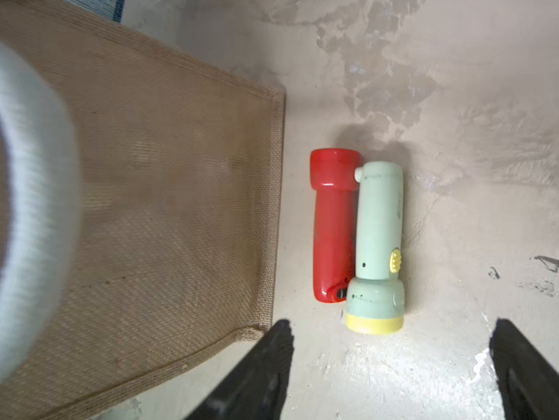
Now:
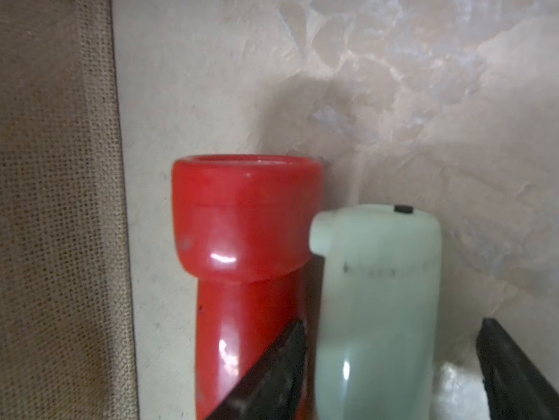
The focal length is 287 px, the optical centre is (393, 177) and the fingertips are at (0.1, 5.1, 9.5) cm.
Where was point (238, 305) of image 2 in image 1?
[331, 198]
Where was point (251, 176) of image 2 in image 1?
[337, 152]
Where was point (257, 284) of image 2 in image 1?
[338, 191]
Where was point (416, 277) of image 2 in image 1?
[388, 178]
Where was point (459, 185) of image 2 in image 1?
[415, 157]
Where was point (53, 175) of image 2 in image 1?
[256, 174]
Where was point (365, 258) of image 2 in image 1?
[372, 173]
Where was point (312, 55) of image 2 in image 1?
[356, 115]
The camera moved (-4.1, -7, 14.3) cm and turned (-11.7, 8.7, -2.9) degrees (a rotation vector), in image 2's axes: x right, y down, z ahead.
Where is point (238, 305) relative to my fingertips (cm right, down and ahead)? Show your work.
In image 1: (331, 198)
Lens distortion: small
Without the rotation = (331, 198) rotated by (11.7, -8.7, 2.9) degrees = (283, 134)
Shift in y = 134 − 305 = -171 px
Pixels from centre = 134 − 177 = -43 px
Depth = (focal length × move down − pixels from centre × move ahead) ÷ shift = (287 × (-7) − (-43) × 14.3) ÷ (-171) = (-2009 − (-614.9)) ÷ (-171) = -1394.1 ÷ (-171) = 8.2 cm
Right of the camera ≈ -4.4 cm
Down from the camera ≈ 3.4 cm
Offset = (right, down, depth) − fingertips = (-4.4, 3.4, 8.2) − (0.1, 5.1, 9.5) = (-4.5, -1.7, -1.3) cm
Between the fingers? no
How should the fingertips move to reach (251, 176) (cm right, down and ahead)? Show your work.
In image 1: (337, 152)
Lens distortion: small, but non-square pixels can throw off triangulation
Depth by eye ≈ 8.1 cm
Right of the camera = (x − centre x) × depth ÷ focal length = (251 − 393) × 8.1 ÷ 287 = -4.0 cm
Down from the camera = (y − centre y) × depth ÷ focal length = (176 − 177) × 8.1 ÷ 287 = 0.0 cm
Offset = (right, down, depth) − fingertips = (-4.0, 0.0, 8.1) − (0.1, 5.1, 9.5) = (-4.1, -5.1, -1.4) cm
Between the fingers? no
